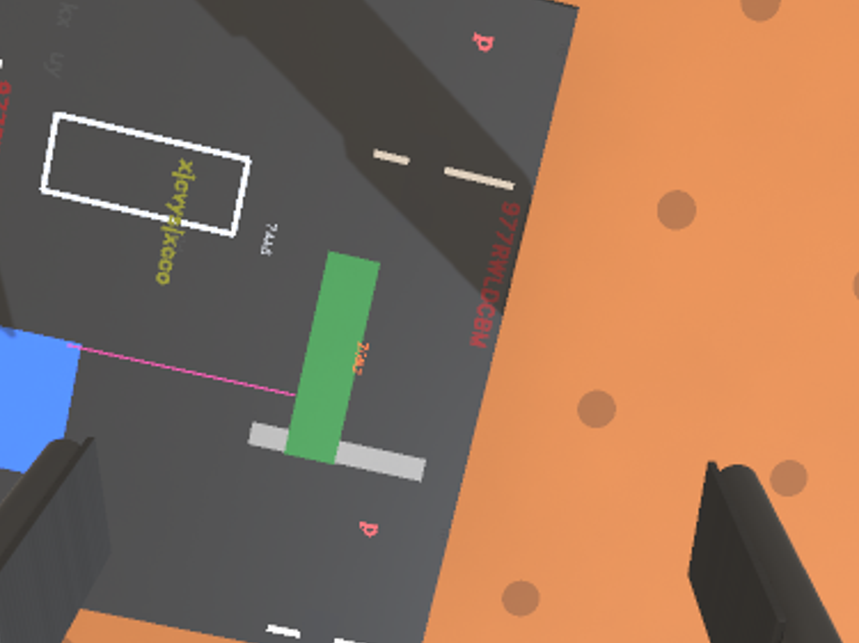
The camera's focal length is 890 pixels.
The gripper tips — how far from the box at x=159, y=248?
7.0 cm
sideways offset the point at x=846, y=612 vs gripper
Right: 11.2 cm
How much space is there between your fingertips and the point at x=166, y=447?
5.7 cm
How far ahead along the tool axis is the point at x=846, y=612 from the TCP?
6.3 cm
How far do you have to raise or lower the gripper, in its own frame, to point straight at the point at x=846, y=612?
Down: 8.0 cm
